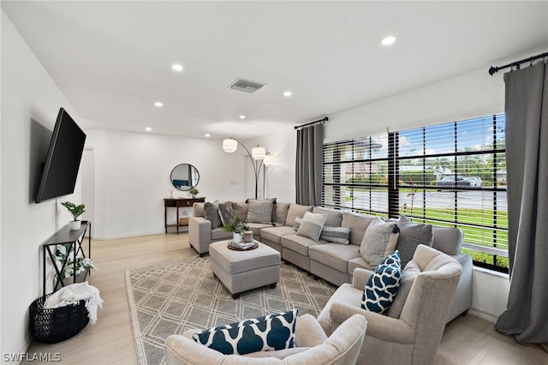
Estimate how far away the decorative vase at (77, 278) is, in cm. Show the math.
Edges: (63, 280), (88, 274)
Physical span ~ 32.5 cm
Apparent span = sqrt((88 - 63)**2 + (280 - 274)**2) = 26 px
Focal length ~ 240 px
Depth = focal length * physical span / apparent span = 240 * 32.5 / 26 = 300.0 cm
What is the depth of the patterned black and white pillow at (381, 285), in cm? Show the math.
Edges: (396, 250), (372, 311)
Physical span ~ 42.6 cm
Apparent span = sqrt((396 - 372)**2 + (311 - 250)**2) = 66 px
Depth = focal length * physical span / apparent span = 240 * 42.6 / 66 = 154.9 cm
